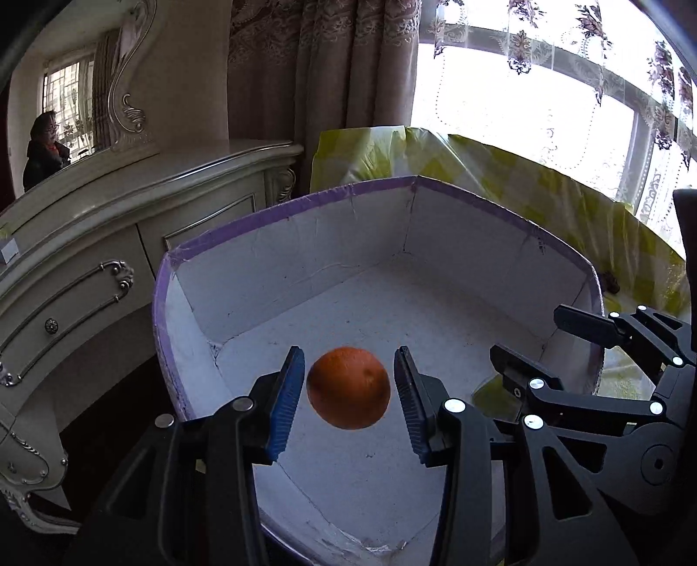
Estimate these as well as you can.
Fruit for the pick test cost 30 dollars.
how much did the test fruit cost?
30 dollars
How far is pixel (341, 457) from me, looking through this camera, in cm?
17.2 cm from the camera.
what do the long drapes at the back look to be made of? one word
Fabric
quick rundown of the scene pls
A black two-jaw gripper is over an open white box with a purple rim, with an orange fruit between its jaws. A pale ornate dresser with a mirror is on the left, and a bright curtained window is on the right. A person shows up in the mirror.
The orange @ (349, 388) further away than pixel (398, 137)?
no
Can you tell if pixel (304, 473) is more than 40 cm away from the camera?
no
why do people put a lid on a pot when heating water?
It keeps the heat in so the water boils faster.
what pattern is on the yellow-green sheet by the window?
Checked, yellow-green and pale
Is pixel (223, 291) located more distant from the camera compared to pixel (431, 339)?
no
